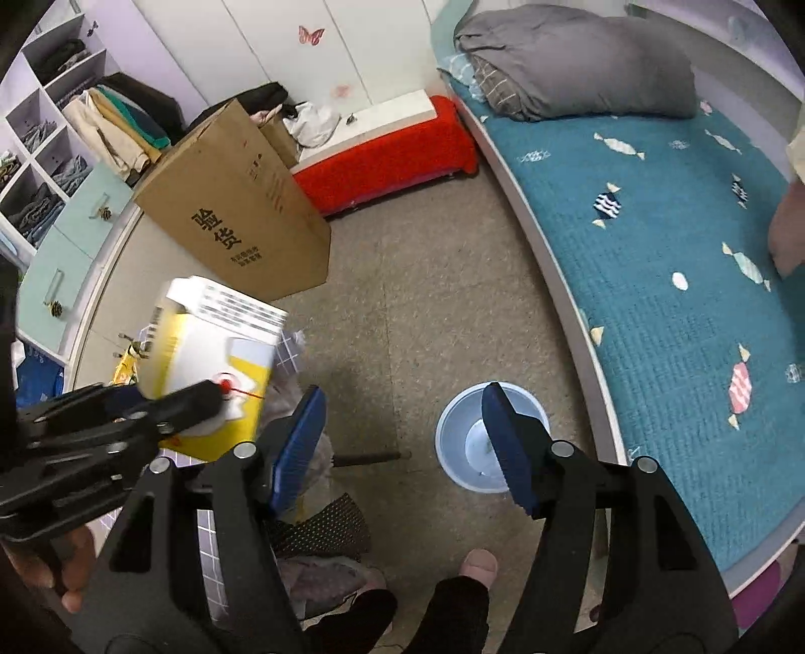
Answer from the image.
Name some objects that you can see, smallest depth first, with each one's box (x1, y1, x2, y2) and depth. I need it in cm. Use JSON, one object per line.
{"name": "black polka dot fabric", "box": [268, 494, 371, 561], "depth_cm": 53.8}
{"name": "pink slipper", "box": [459, 549, 498, 589], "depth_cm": 60.5}
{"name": "light blue plastic basin", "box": [435, 382, 550, 494], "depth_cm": 79.8}
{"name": "brown cardboard box", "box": [134, 101, 330, 301], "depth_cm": 86.4}
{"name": "brown cardboard box", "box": [260, 115, 299, 169], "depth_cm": 107.8}
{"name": "white plastic bag", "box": [283, 102, 341, 148], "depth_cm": 116.4}
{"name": "red bench", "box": [294, 96, 478, 215], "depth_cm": 118.7}

